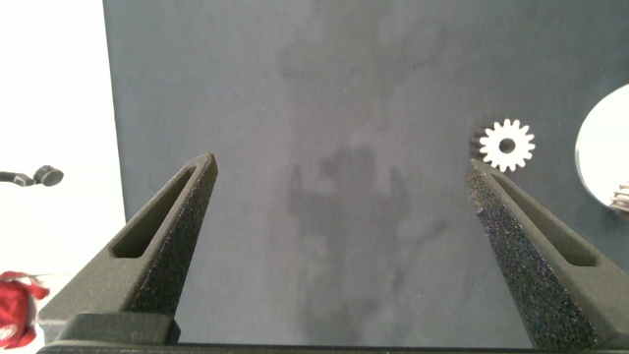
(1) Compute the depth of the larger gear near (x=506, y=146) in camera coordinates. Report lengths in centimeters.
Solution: 32.2 cm
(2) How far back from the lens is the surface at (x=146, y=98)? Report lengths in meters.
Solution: 0.377 m
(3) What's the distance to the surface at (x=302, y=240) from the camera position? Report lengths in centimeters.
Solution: 37.6 cm
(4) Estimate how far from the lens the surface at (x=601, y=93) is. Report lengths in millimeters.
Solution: 321 mm
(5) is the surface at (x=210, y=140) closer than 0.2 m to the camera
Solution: No
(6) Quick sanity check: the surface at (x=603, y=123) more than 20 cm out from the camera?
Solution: Yes
